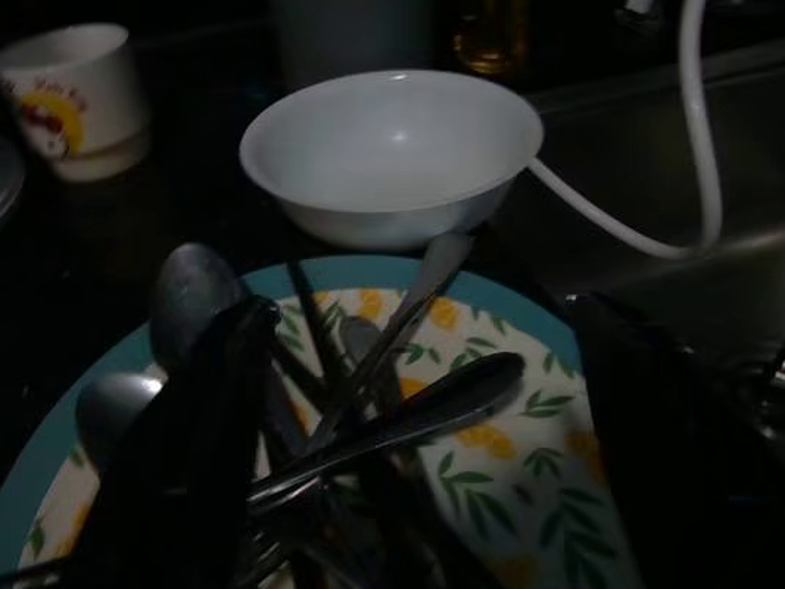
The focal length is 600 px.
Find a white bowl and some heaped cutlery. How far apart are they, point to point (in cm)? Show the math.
White bowl: at (392, 155), depth ≈ 37.6 cm
Heaped cutlery: at (377, 420), depth ≈ 20.0 cm
Gap in the image plane ≈ 11.2 cm
Depth gap = 37.6 - 20.0 = 17.6 cm
Straight-line distance = √(gap in the image plane² + depth gap²) = √(11.2² + 17.6²) = 20.9 cm
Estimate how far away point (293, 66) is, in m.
0.408
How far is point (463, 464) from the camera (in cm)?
20.5
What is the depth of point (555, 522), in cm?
18.6
